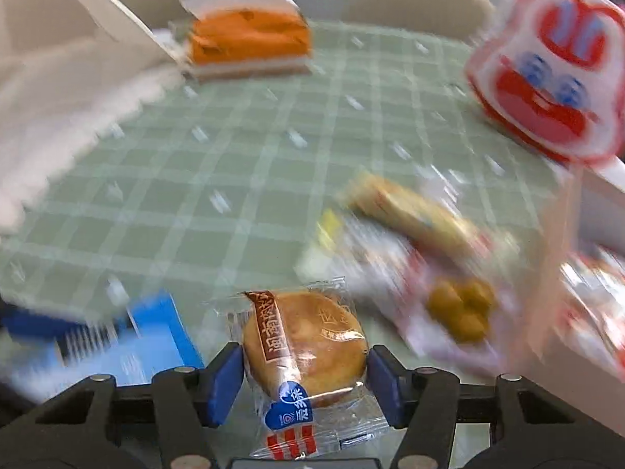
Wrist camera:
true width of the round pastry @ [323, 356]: 4 centimetres.
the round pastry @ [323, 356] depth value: 13 centimetres.
